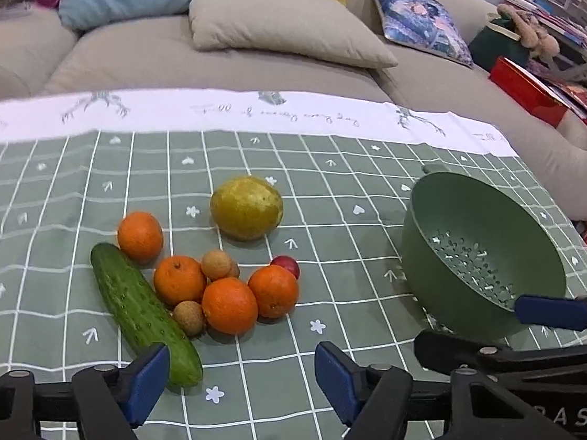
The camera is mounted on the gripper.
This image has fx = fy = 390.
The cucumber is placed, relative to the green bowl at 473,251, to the left in this shot.
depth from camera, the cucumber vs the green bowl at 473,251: closer
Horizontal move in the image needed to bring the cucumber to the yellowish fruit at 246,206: right.
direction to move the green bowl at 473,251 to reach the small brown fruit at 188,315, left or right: left
